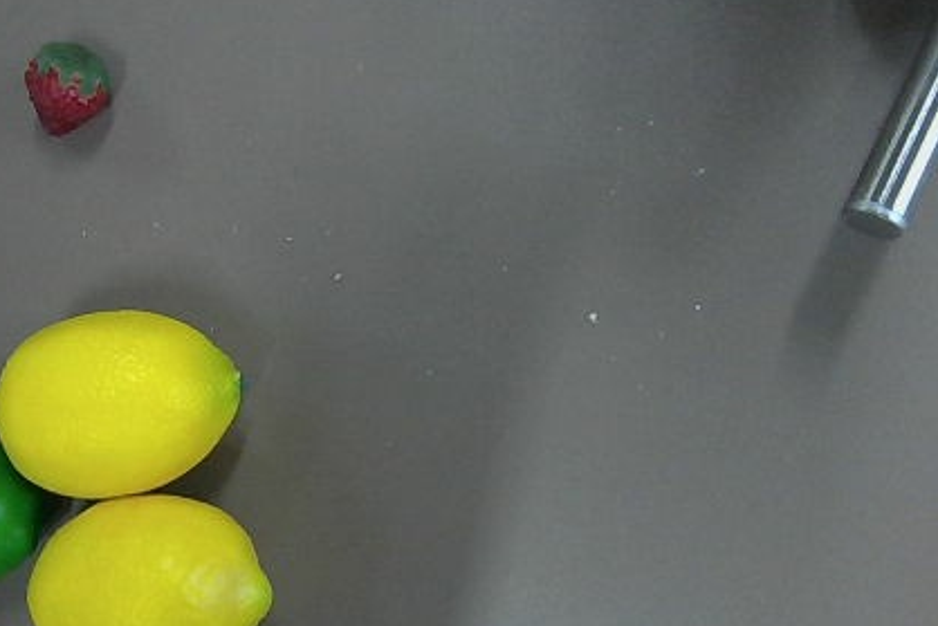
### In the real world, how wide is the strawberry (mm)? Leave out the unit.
31

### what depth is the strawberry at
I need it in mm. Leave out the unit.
397

